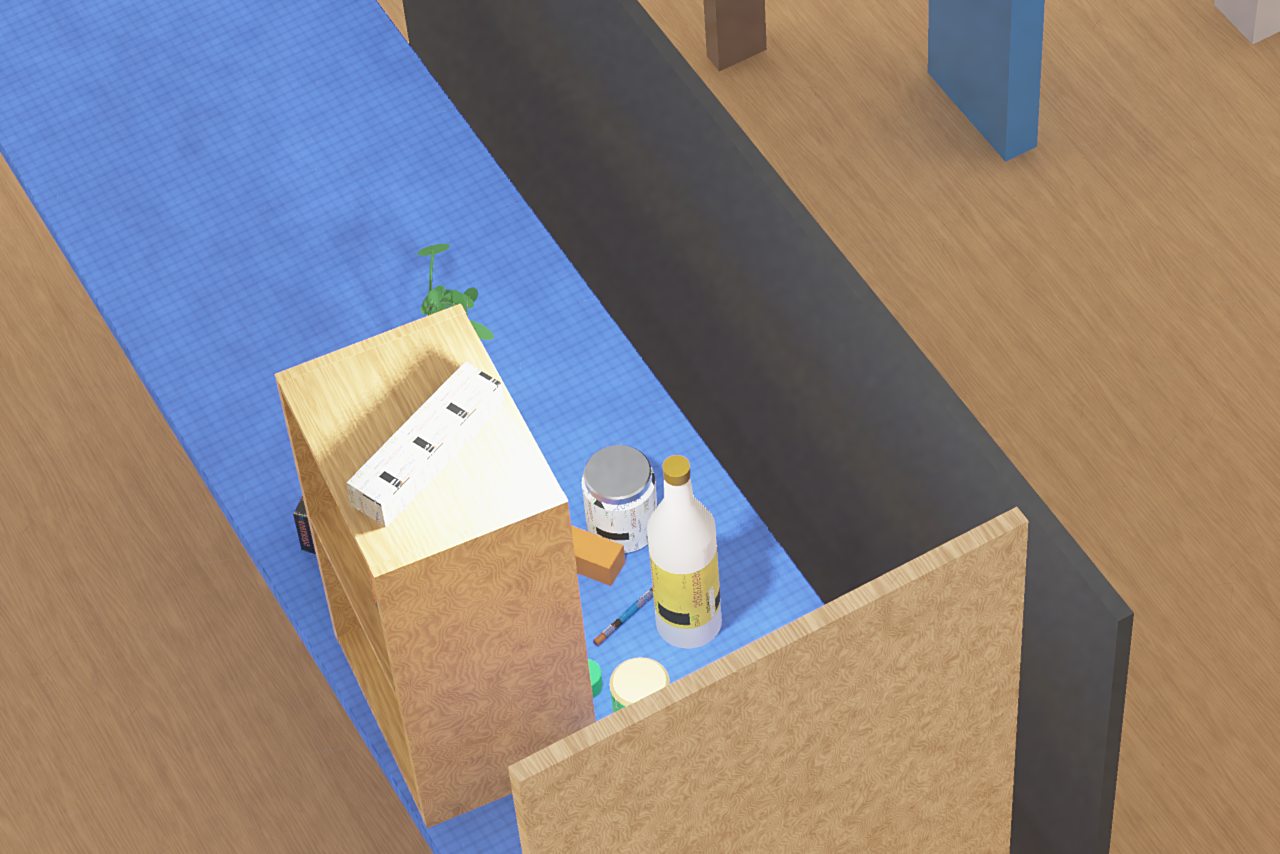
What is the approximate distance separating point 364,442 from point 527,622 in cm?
26.0

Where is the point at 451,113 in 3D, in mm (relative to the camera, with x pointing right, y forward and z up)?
(-245, 4446, 407)

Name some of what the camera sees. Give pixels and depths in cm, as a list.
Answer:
- pen [623,617]: 394.4 cm
- jar [619,495]: 392.3 cm

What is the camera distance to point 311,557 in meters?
4.031

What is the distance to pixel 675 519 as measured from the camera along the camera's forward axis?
375.3 cm

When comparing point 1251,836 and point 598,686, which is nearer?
point 598,686

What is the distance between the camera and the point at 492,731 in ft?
12.167

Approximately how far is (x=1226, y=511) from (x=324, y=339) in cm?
156.5

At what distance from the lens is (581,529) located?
3.986m

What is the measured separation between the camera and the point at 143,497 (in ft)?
17.222

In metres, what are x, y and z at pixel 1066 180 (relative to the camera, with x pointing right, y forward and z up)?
(0.689, 5.529, 0.398)

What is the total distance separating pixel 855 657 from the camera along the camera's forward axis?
10.781ft

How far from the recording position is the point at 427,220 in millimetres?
4338

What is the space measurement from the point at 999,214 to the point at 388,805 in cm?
142.1

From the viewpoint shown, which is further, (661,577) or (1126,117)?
(1126,117)

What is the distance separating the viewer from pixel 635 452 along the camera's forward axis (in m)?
3.959

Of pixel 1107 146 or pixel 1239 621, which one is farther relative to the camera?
pixel 1107 146

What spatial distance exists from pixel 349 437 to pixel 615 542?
544 millimetres
